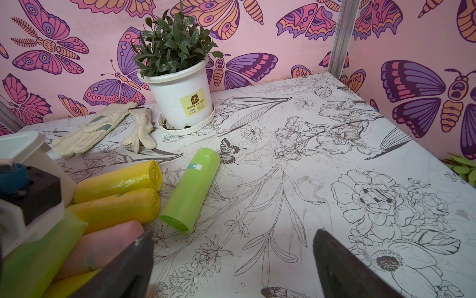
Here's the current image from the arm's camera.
Would a block dropped immediately to the image-right of the green roll located at x=179, y=215 crowd the space between the green roll located at x=179, y=215 and the pink roll located at x=98, y=246?
No
Would the camera flash's light be weaker by the time it reached the pink roll located at x=98, y=246 than at the potted plant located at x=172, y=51?
No
In a left-right flipped copy of this picture, which side would the pink roll located at x=98, y=246 be on relative to the potted plant, right or left?
Right
If a flash went off at the camera, which object would its light reach last, the potted plant or the pink roll located at x=98, y=246?
The potted plant
